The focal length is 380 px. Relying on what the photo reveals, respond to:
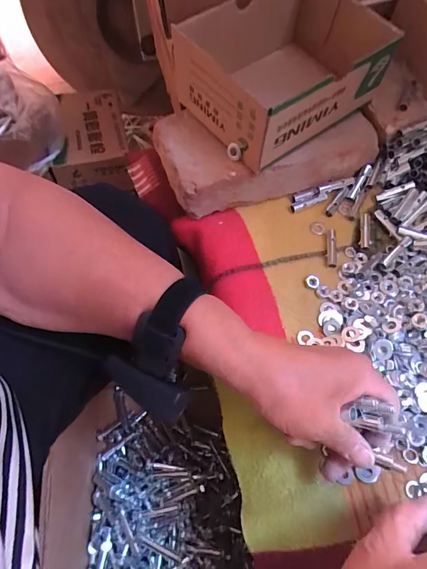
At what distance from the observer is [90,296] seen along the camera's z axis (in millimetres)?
276

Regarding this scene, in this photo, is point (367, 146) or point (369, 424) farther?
point (367, 146)

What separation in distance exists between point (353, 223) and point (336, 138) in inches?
3.70

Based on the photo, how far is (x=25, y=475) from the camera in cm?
27.9

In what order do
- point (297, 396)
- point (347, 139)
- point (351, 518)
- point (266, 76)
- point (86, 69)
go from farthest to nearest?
point (86, 69) > point (266, 76) > point (347, 139) > point (351, 518) > point (297, 396)

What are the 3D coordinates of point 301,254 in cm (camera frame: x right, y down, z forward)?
(9.3, -3.2, 39.9)

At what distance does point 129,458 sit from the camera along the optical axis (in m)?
0.504

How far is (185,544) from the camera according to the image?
420 mm

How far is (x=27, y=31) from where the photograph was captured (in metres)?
0.875

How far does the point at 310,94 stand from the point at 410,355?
0.805ft

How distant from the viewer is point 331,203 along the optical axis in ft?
1.409

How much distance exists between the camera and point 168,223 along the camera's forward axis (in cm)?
43.3

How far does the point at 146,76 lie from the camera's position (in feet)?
2.900

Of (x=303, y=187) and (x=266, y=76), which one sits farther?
(x=266, y=76)

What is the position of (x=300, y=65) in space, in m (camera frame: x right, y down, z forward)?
(0.108, -0.269, 0.475)

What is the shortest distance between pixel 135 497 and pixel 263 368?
31.5 centimetres

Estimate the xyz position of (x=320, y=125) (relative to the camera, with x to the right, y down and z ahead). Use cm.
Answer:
(10.9, -16.2, 39.0)

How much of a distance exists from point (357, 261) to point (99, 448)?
42.3cm

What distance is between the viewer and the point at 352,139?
41.6cm

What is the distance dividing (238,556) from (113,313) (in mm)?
365

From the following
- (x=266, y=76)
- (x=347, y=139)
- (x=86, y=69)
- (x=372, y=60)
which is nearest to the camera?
(x=372, y=60)

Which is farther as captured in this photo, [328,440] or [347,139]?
[347,139]

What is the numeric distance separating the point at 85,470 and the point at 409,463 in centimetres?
37.4
